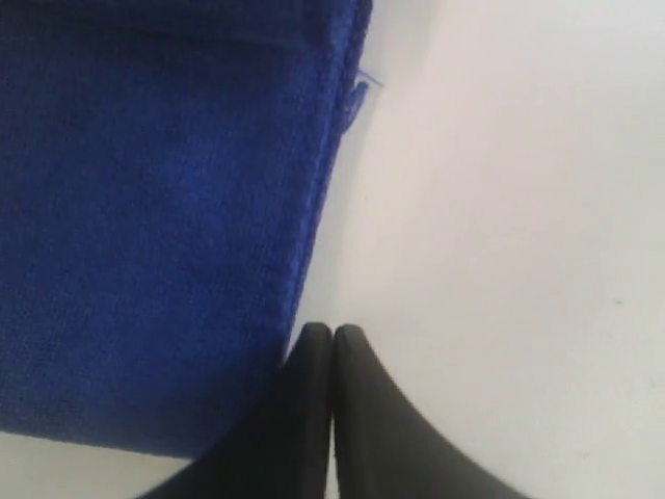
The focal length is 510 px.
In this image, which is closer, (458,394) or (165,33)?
(165,33)

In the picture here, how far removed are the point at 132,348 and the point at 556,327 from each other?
0.378 feet

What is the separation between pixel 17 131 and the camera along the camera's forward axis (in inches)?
4.67

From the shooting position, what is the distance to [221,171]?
4.89 inches

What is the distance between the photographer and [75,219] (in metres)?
0.123

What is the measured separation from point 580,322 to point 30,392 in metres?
0.147

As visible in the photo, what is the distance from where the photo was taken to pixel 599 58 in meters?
0.137

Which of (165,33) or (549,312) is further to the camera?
(549,312)

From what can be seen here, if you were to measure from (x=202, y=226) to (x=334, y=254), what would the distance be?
0.116 feet

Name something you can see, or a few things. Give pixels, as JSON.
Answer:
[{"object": "loose thread", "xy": [360, 98]}]

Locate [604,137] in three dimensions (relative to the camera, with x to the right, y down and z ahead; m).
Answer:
(0.074, -0.024, 0.141)

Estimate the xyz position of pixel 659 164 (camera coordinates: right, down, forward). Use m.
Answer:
(0.091, -0.017, 0.143)

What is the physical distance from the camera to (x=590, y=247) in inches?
5.71

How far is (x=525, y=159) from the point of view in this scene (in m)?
0.139

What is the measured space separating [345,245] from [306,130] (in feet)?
0.110

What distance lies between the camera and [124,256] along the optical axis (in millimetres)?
126

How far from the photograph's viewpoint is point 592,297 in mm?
147
